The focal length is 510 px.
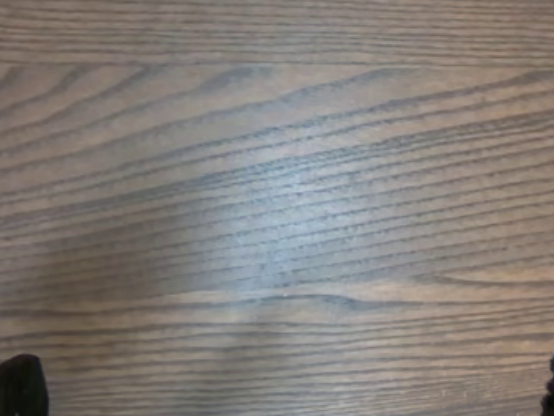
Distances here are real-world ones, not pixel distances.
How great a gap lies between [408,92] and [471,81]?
0.042 m

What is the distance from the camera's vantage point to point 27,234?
25.6cm

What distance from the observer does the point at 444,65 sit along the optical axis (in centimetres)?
29.8

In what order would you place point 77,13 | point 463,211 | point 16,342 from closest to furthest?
point 16,342, point 77,13, point 463,211

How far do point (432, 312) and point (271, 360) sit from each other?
93 millimetres

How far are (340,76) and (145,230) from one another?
5.37 inches

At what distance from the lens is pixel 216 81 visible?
0.278m

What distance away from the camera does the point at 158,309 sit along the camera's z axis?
0.859 feet

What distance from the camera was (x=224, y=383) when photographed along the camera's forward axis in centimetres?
26.3

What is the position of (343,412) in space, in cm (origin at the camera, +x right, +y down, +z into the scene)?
(3.6, 10.9, 27.0)

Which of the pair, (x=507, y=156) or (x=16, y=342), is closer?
(x=16, y=342)

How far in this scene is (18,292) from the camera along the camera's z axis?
0.831 ft

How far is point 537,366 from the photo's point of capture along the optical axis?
0.288 metres

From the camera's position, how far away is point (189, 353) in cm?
26.2

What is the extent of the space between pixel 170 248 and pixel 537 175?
8.59 inches

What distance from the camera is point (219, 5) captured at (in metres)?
0.282

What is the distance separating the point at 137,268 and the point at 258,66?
0.125 meters

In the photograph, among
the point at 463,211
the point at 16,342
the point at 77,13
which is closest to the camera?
the point at 16,342

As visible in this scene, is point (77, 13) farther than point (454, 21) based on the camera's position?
No

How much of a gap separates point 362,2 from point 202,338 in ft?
0.683

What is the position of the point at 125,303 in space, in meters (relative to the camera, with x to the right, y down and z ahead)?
(-0.075, 0.048, 0.260)

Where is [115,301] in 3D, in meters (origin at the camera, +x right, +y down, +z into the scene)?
(-0.080, 0.047, 0.259)
